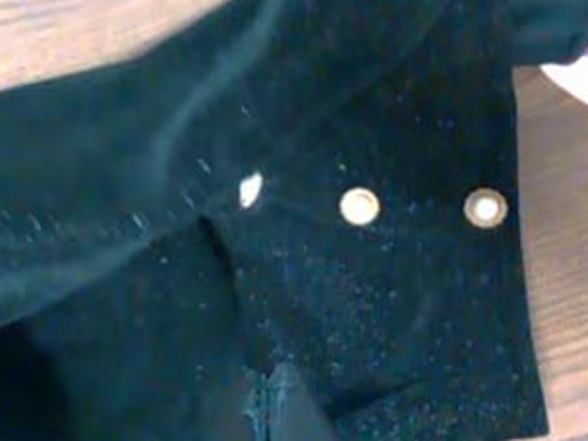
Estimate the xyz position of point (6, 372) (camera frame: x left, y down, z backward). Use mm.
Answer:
(169, 89, -365)

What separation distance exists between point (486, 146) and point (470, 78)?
4.0cm

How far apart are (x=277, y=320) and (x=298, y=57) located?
0.144 m

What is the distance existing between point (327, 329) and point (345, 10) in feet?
0.565

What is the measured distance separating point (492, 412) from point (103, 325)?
0.220 meters

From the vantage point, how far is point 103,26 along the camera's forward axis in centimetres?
46.9

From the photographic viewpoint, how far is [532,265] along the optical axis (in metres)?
0.369

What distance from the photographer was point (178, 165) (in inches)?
13.49

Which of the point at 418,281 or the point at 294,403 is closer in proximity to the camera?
the point at 294,403

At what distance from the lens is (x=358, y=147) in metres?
0.355

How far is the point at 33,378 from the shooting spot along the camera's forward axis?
365mm

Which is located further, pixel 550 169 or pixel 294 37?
pixel 550 169

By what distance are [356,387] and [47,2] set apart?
14.91 inches

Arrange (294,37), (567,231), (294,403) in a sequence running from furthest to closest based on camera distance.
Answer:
(567,231)
(294,37)
(294,403)

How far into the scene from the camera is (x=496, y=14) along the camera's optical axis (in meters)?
0.374

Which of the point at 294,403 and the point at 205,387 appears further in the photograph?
the point at 205,387

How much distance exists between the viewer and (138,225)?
13.71 inches

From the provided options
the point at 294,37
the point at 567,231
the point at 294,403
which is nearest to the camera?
the point at 294,403

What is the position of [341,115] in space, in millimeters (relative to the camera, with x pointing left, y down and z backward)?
(-26, -59, -351)

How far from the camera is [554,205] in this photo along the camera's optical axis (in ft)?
1.235

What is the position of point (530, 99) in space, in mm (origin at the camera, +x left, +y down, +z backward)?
(-149, -76, -397)

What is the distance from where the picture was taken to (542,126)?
1.281ft

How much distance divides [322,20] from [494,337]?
0.632ft
